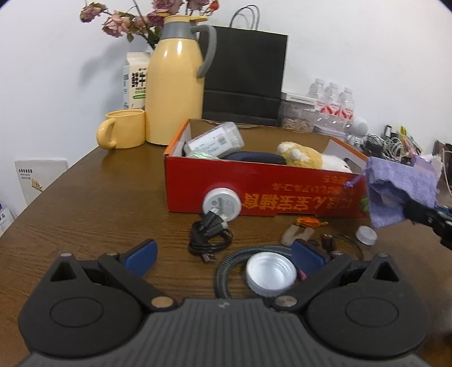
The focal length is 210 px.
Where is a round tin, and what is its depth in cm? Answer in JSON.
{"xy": [222, 204], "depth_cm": 22.3}
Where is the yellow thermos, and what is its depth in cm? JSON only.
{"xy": [175, 84], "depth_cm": 39.9}
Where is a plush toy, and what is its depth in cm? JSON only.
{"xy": [305, 155], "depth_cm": 28.8}
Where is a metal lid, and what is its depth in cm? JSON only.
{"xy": [270, 275], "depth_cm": 15.6}
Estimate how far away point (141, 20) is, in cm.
40.7
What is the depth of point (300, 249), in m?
0.122
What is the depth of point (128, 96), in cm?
46.8
